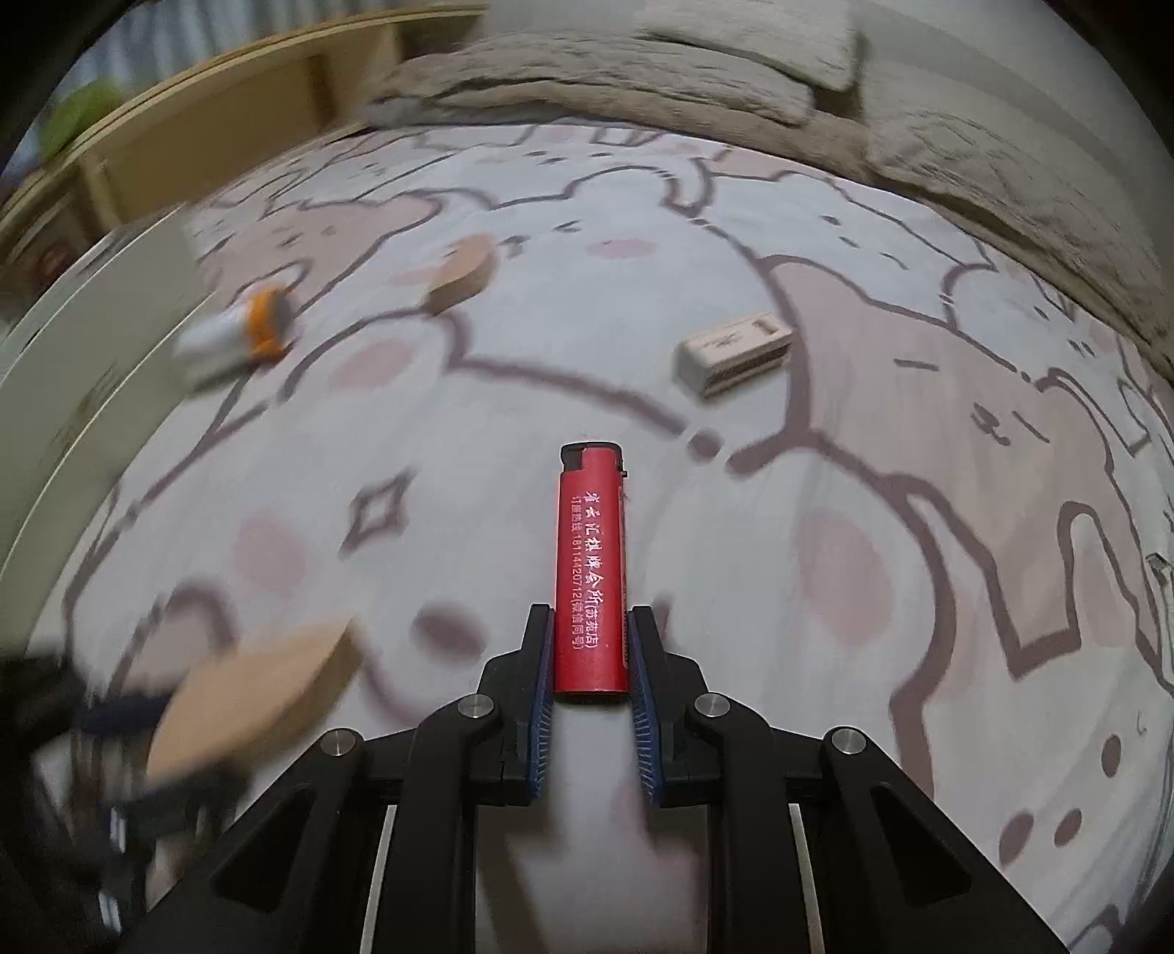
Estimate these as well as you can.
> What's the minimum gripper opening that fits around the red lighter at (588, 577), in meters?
0.019
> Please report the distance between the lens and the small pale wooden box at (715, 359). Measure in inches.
6.5
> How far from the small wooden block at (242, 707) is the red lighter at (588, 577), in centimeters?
11.0
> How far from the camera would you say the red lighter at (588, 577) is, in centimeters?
12.1
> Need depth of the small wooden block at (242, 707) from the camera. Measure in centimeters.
9.1
